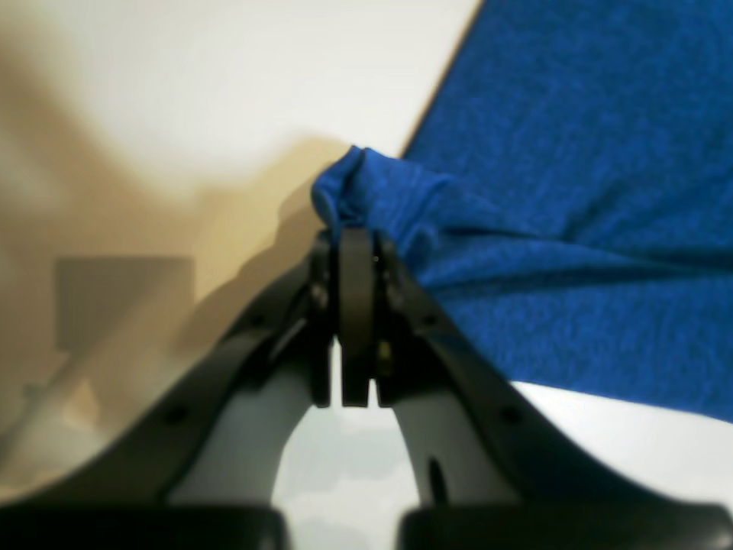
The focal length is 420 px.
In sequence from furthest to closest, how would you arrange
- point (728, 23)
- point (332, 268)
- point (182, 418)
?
point (728, 23)
point (332, 268)
point (182, 418)

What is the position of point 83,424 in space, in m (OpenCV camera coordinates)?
(-0.100, 0.053, 0.141)

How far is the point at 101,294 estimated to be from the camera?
139 millimetres

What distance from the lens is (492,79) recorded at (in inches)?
5.72

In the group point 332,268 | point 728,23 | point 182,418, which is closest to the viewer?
point 182,418

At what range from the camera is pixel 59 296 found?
0.455ft

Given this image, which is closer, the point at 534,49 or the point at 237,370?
the point at 237,370

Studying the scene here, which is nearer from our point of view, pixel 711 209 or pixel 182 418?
pixel 182 418

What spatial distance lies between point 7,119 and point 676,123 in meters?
0.233

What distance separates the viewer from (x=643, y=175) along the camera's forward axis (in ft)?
0.505

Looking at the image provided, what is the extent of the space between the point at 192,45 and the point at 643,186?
0.543 ft

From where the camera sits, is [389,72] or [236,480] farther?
[389,72]

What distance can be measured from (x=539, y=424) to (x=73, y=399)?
0.152 meters

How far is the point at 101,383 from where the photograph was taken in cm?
14.0

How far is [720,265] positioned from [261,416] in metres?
0.173

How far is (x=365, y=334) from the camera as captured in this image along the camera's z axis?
0.329 ft

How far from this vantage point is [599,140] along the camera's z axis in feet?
0.500

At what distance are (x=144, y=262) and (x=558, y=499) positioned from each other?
13.6 cm

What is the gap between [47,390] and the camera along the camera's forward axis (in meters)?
0.140

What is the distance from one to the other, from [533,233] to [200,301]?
12.0cm

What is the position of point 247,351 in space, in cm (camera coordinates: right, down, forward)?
(-2.2, 1.4, 7.5)

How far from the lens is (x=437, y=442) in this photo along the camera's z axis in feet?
0.255

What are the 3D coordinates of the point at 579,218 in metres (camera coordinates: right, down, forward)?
(0.077, -0.020, 0.154)
